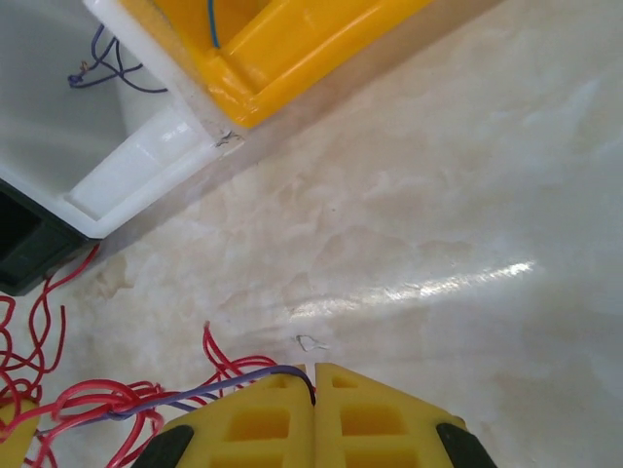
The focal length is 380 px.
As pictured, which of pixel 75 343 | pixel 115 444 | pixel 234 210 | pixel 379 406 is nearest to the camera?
pixel 379 406

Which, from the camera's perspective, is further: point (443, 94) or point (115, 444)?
point (115, 444)

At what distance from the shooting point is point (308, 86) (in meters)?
0.137

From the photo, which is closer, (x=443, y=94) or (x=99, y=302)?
(x=443, y=94)

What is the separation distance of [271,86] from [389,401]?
11.0cm

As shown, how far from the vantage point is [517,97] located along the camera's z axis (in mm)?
123

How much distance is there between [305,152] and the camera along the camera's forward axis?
6.69 inches

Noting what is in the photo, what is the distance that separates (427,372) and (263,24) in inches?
5.26

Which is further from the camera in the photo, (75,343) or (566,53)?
(75,343)

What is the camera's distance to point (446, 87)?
0.445 feet

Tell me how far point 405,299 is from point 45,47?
244mm

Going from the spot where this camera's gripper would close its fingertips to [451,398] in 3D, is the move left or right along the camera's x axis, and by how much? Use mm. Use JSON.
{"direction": "right", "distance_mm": 49}

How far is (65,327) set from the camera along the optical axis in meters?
0.296

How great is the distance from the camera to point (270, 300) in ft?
0.592

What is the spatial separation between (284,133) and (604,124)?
119 millimetres

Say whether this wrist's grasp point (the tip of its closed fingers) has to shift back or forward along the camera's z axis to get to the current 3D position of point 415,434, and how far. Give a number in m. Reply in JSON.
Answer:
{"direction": "back", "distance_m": 0.032}

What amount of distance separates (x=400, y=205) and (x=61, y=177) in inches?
6.97

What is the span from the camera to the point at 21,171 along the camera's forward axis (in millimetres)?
190

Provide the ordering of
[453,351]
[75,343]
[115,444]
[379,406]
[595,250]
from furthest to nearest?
[75,343]
[115,444]
[453,351]
[595,250]
[379,406]

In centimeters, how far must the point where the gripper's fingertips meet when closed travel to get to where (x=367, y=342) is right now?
6.3

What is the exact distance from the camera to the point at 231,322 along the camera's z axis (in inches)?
7.67

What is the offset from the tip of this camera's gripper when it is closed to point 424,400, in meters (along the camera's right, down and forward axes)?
(0.041, 0.024, 0.046)

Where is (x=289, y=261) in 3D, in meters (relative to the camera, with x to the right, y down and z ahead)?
(-0.010, 0.011, 0.174)

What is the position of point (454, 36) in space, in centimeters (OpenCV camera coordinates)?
(5.0, -7.1, 13.4)

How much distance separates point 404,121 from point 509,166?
4.1cm

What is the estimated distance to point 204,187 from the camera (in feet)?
0.677

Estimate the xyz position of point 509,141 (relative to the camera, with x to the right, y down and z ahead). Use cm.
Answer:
(6.5, -3.1, 12.4)
